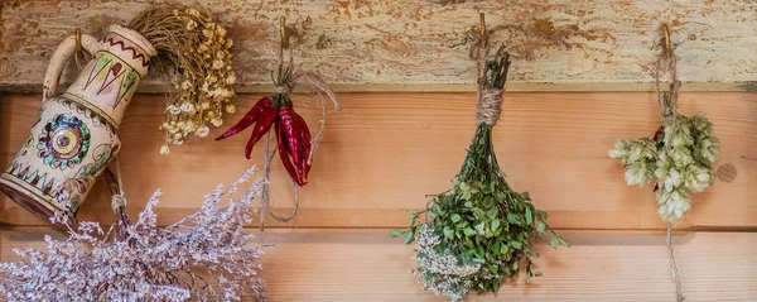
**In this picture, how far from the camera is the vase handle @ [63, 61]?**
about 138.2 centimetres

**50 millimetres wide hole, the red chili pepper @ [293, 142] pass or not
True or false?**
true

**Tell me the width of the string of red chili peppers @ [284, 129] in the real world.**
about 11.7 centimetres

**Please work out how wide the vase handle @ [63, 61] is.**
about 1.8 centimetres

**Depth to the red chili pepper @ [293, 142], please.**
about 137.2 centimetres

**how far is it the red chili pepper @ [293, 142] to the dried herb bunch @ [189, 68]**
about 14.3 centimetres

